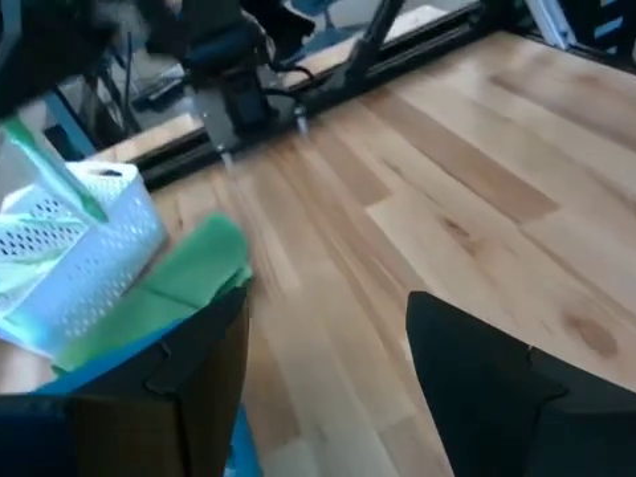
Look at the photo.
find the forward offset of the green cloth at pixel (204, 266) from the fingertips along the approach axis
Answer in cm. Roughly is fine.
28 centimetres.
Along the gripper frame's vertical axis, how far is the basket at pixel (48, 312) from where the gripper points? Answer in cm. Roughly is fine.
Down by 12 centimetres.
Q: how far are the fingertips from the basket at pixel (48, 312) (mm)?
325 millimetres.
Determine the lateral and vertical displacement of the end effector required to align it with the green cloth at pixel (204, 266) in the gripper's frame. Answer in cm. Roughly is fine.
Left by 9 centimetres and down by 11 centimetres.
